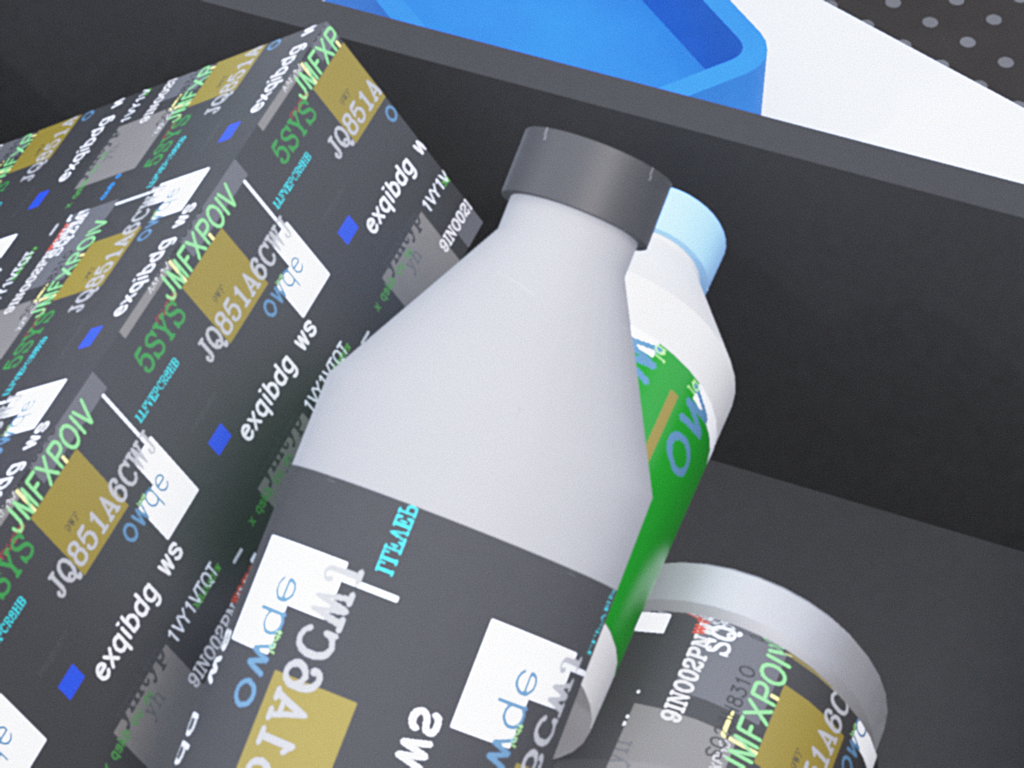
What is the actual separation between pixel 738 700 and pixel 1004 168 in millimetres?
284

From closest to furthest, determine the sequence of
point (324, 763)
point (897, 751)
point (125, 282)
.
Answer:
point (324, 763), point (125, 282), point (897, 751)

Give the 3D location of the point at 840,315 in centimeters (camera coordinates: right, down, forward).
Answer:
(8.2, -1.7, 67.4)

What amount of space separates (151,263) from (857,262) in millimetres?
179

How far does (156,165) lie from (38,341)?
60mm

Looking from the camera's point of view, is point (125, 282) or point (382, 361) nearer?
point (382, 361)

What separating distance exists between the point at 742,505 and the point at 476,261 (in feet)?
0.765

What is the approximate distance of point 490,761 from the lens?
1.582 ft

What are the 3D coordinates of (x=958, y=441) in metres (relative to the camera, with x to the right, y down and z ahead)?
(0.114, 0.015, 0.690)

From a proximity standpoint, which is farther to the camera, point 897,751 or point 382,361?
point 897,751

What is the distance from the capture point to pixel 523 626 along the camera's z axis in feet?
1.581

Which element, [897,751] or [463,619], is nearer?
[463,619]

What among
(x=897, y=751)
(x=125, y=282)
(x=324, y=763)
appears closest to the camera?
(x=324, y=763)

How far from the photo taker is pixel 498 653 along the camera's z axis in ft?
1.575

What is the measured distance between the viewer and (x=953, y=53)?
1990 mm

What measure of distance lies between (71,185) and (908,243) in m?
0.201

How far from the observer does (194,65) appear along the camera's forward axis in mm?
697

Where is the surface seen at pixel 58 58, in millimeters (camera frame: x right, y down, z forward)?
(-120, -86, 715)

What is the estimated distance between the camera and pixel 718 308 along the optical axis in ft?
2.258

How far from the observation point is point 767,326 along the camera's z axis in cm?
68.6

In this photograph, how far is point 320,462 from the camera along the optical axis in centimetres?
49.3

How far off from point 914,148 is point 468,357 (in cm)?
36.1

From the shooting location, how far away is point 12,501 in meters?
0.533
